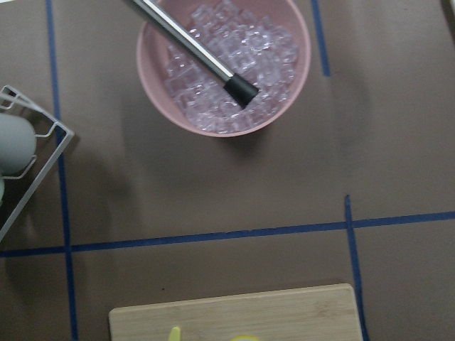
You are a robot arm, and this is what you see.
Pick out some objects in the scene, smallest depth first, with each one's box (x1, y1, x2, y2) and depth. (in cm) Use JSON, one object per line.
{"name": "metal rod", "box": [132, 0, 235, 83], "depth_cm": 34.0}
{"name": "white cup", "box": [0, 114, 36, 175], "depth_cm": 39.0}
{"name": "pink bowl", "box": [136, 0, 311, 137], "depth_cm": 41.8}
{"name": "wooden cutting board", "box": [109, 284, 362, 341], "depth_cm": 42.6}
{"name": "white wire rack", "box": [0, 85, 74, 242], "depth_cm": 49.0}

